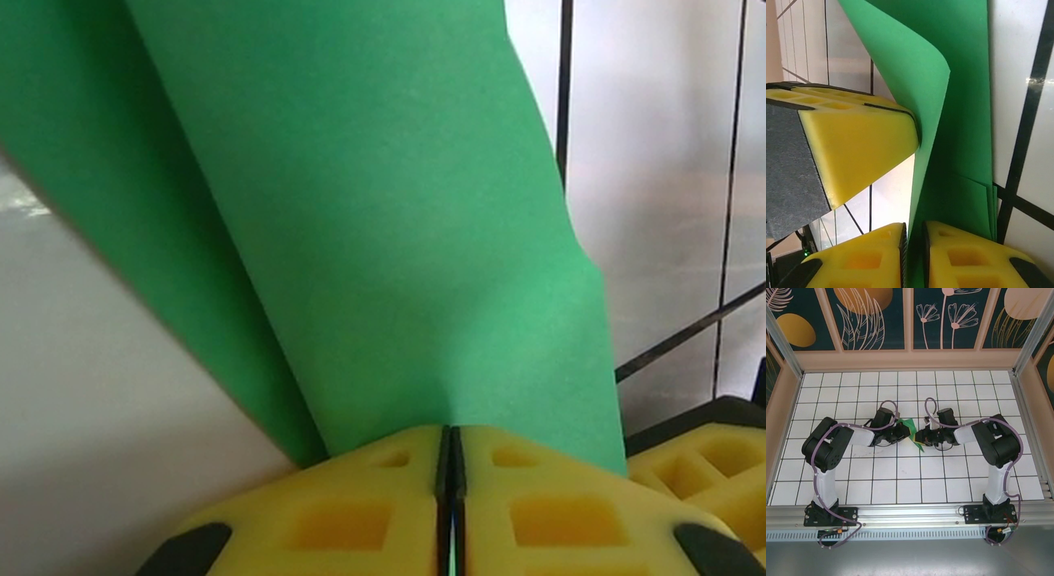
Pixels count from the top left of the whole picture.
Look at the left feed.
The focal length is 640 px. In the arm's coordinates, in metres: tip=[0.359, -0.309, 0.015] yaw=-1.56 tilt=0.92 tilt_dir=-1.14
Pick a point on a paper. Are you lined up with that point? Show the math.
Paper: pixel (349, 151)
Going straight down, the gripper lands at: (416, 438)
Error right in the image ≈ -0.020 m
Error up in the image ≈ 0.044 m
Image right, in the arm's axes = (cos(yaw), sin(yaw)) = (cos(-1.56), sin(-1.56)) = (0.011, -1.000)
Image up, in the arm's axes = (-sin(yaw), cos(yaw)) = (1.000, 0.011)
Move = error right · image right + error up · image up = -0.020 · (0.011, -1.000) + 0.044 · (1.000, 0.011) = (0.044, 0.020) m
New position = tip + move = (0.359, -0.309) + (0.044, 0.020) = (0.403, -0.289) m
Distance to move = √(0.044² + 0.020²) = 0.048 m
Lined up (within 0.02 m)? 0.048 ≥ 0.02, so no
